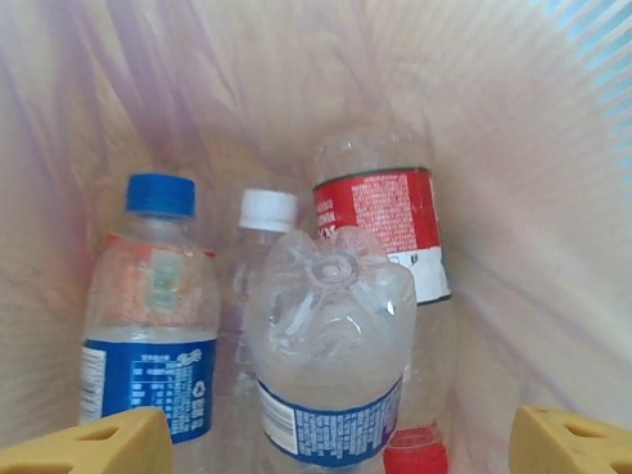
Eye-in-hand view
The horizontal direction the beige bin @ x=572, y=75 must move in the image to reach the blue-labelled bottle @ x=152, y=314 is left.
Carrying the blue cap @ x=154, y=194 to the beige bin @ x=572, y=75 means a horizontal move to the right in the frame.
The vertical direction in the picture that takes the blue cap @ x=154, y=194 to the blue-labelled bottle is down.
Vertical direction of the beige bin @ x=572, y=75 from the blue-labelled bottle in the frame: up
